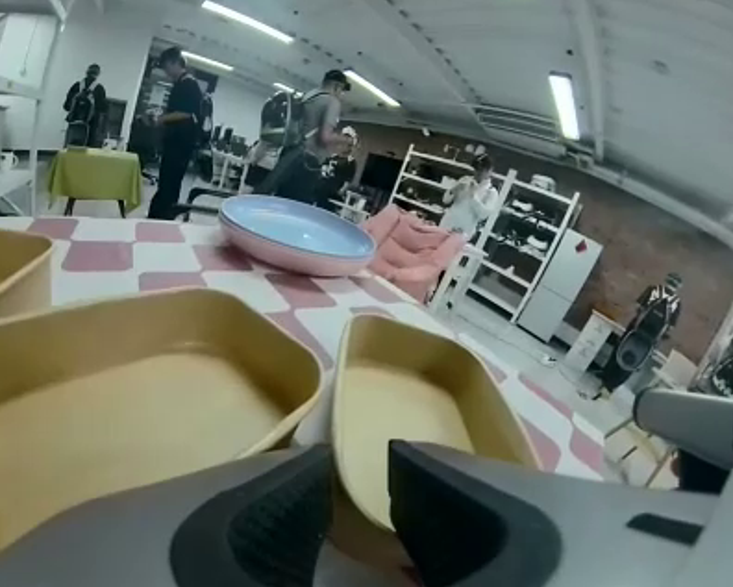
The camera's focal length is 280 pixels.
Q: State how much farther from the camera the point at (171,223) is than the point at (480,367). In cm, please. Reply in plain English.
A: Roughly 16.6 centimetres farther from the camera.
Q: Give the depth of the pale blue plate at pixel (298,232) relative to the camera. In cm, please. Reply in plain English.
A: Looks like 48.9 centimetres.
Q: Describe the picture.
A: A gripper is over a table with a checked cover, yellow trays and stacked plates, while several people stand around the room behind it.
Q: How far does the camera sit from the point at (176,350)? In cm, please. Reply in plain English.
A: Its depth is about 15.7 centimetres.
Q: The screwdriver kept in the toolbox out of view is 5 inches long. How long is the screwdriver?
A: The screwdriver is 5 inches long.
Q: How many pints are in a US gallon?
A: 8 pints
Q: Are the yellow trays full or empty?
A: The yellow trays look empty.
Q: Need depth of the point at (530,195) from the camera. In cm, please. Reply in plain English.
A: Roughly 361.1 centimetres.
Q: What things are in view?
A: Trays, plates, a checked tablecloth, people, shelves, an armchair
